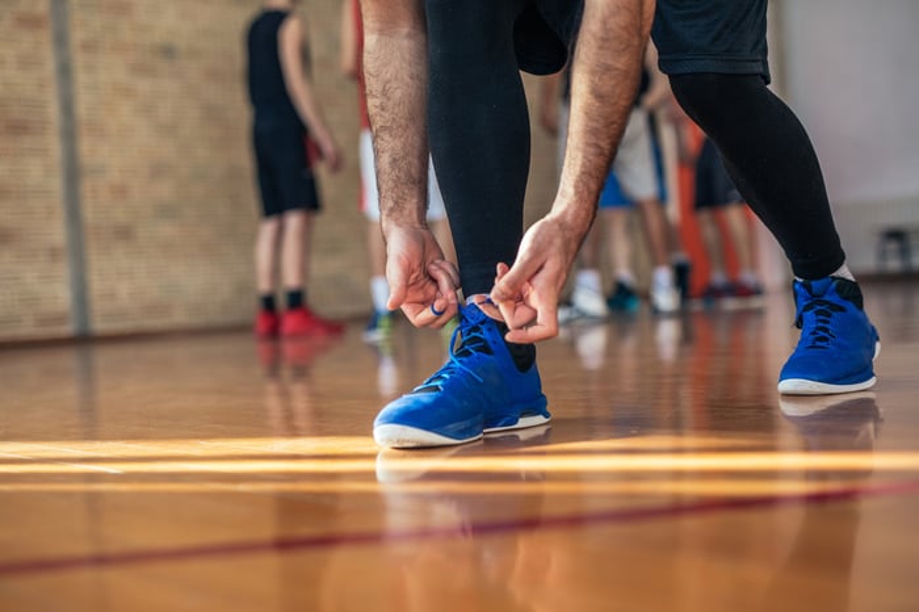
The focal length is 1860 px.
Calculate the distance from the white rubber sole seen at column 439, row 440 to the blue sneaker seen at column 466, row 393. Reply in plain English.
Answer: roughly 0.09 metres
